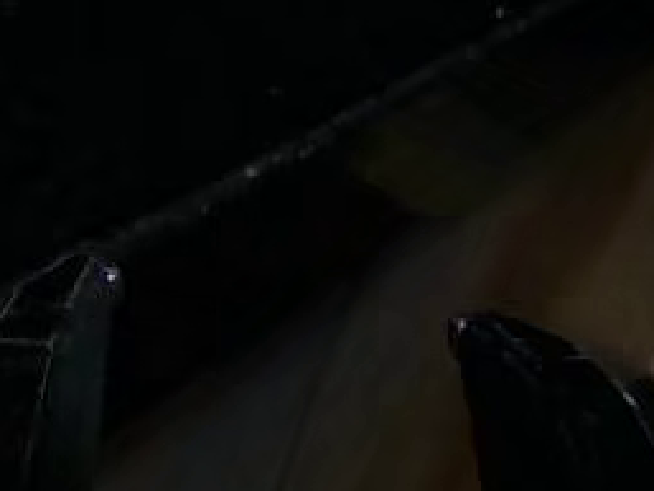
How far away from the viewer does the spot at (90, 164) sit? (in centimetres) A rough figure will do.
15 centimetres

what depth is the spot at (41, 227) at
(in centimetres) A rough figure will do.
14 centimetres

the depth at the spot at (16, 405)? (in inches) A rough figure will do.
3 inches

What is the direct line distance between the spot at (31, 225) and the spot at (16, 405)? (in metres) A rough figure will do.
0.07 metres

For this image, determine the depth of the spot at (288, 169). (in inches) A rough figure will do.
7 inches

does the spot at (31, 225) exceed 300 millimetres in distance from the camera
no

